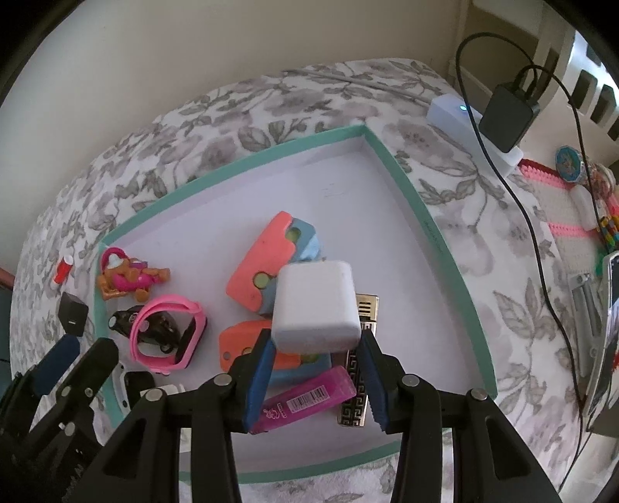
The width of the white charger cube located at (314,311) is 39 millimeters.
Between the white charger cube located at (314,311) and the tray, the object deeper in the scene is the tray.
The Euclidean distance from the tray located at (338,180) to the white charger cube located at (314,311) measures 125 millimeters.
